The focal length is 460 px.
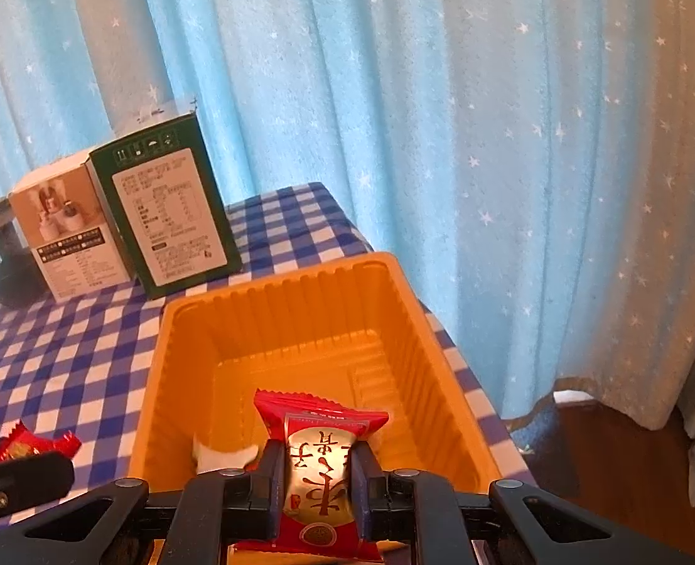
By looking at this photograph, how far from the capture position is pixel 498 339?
99.7 centimetres

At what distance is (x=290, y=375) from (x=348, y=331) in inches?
2.76

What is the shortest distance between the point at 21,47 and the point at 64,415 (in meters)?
0.729

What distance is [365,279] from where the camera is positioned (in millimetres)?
423

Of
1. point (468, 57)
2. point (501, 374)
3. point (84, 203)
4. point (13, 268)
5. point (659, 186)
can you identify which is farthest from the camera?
point (501, 374)

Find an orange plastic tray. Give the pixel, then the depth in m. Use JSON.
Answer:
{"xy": [434, 364], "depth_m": 0.298}

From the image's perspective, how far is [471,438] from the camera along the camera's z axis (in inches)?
9.59

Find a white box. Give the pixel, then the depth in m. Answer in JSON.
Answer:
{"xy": [67, 232], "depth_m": 0.559}

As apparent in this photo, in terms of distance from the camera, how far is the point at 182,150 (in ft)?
1.575

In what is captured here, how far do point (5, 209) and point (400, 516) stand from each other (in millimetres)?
739

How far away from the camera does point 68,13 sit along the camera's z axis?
2.251ft

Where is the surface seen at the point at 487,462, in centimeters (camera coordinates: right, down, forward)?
(7.5, 9.3, 22.7)

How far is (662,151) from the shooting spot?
785mm

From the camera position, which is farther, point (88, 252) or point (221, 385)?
point (88, 252)

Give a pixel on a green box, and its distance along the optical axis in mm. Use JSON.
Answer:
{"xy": [171, 207], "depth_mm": 505}

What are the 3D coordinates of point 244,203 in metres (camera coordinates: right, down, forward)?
(-0.170, -0.135, 0.769)

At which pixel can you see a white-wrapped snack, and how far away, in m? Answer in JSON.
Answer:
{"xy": [221, 455], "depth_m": 0.315}

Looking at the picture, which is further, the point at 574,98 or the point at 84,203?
the point at 574,98

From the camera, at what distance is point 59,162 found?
0.568 metres

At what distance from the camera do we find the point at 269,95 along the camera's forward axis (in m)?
0.724

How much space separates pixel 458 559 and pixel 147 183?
508mm
